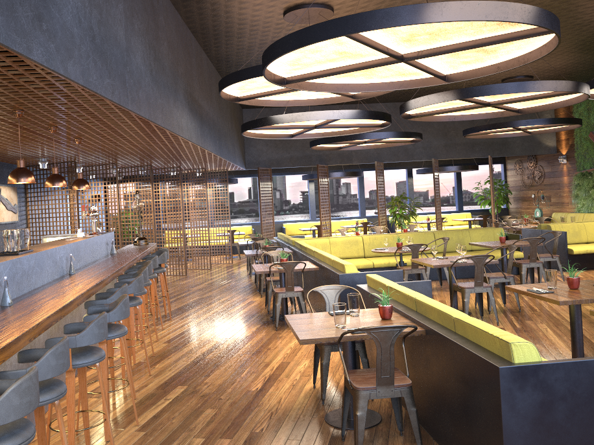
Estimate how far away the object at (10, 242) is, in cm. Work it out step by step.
Opposite edges: (9, 229), (10, 252)
Physical size ≈ 19.8 cm
Apparent size = √((10 - 9)² + (252 - 229)²) = 23 px
Focal length ≈ 580 px
Depth = focal length × physical size / apparent size = 580 × 19.8 / 23 = 499.3 cm
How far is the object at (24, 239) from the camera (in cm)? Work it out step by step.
Opposite edges: (23, 228), (24, 250)
Physical size ≈ 19.7 cm
Apparent size = √((24 - 23)² + (250 - 228)²) = 22 px
Depth = focal length × physical size / apparent size = 580 × 19.7 / 22 = 519.4 cm
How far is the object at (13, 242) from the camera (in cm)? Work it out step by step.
Opposite edges: (12, 229), (13, 252)
Physical size ≈ 19.0 cm
Apparent size = √((13 - 12)² + (252 - 229)²) = 23 px
Depth = focal length × physical size / apparent size = 580 × 19.0 / 23 = 479.1 cm
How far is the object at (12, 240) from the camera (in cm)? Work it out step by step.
Opposite edges: (12, 229), (13, 251)
Physical size ≈ 19.1 cm
Apparent size = √((13 - 12)² + (251 - 229)²) = 22 px
Depth = focal length × physical size / apparent size = 580 × 19.1 / 22 = 503.5 cm
